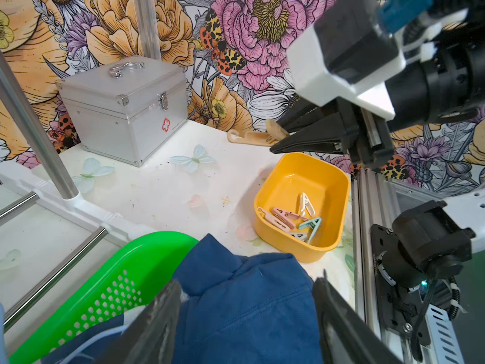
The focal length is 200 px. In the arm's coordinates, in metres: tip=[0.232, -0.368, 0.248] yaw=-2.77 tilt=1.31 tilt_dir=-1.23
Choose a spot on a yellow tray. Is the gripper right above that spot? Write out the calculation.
Yellow tray: at (281, 245)
Spot straight below the gripper: (231, 347)
Error right in the image ≈ 0.090 m
Error up in the image ≈ 0.163 m
Image right, in the arm's axes = (cos(yaw), sin(yaw)) = (cos(-2.77), sin(-2.77)) = (-0.932, -0.363)
Image up, in the arm's axes = (-sin(yaw), cos(yaw)) = (0.363, -0.932)
Move = error right × image right + error up × image up = 0.090 × (-0.932, -0.363) + 0.163 × (0.363, -0.932) = (-0.025, -0.185) m
Goal = tip + move = (0.232, -0.368) + (-0.025, -0.185) = (0.207, -0.553) m
Distance to move = √((-0.025)² + (-0.185)²) = 0.187 m
Lined up (within 0.02 m)? 0.187 ≥ 0.02, so no
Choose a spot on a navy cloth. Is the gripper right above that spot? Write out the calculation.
Navy cloth: at (242, 309)
Spot straight below the gripper: (231, 347)
Error right in the image ≈ 0.008 m
Error up in the image ≈ 0.026 m
Image right, in the arm's axes = (cos(yaw), sin(yaw)) = (cos(-2.77), sin(-2.77)) = (-0.932, -0.363)
Image up, in the arm's axes = (-sin(yaw), cos(yaw)) = (0.363, -0.932)
Move = error right × image right + error up × image up = 0.008 × (-0.932, -0.363) + 0.026 × (0.363, -0.932) = (0.002, -0.027) m
Goal = tip + move = (0.232, -0.368) + (0.002, -0.027) = (0.234, -0.395) m
Distance to move = √(0.002² + (-0.027)²) = 0.027 m
Lined up (within 0.02 m)? 0.027 ≥ 0.02, so no
